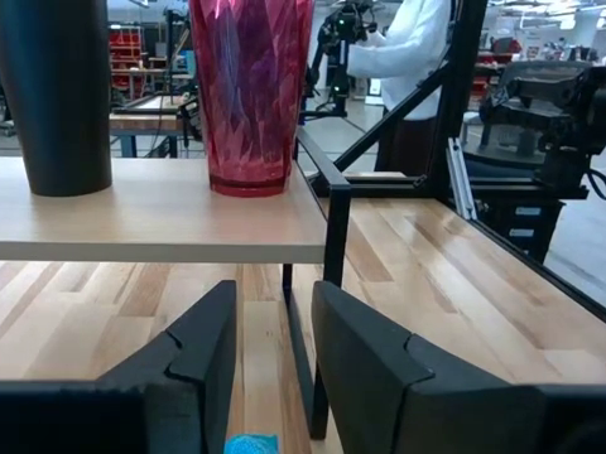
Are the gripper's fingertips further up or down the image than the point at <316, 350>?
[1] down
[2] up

[2]

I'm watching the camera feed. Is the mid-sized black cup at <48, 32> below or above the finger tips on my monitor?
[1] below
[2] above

[2]

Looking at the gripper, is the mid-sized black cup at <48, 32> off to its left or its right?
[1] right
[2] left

[2]

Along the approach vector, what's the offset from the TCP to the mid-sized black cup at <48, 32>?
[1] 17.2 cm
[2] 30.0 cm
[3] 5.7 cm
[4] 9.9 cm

[1]

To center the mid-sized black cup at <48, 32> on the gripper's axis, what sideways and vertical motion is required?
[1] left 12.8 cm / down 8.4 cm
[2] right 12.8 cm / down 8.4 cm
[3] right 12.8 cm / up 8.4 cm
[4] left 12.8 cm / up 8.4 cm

[4]

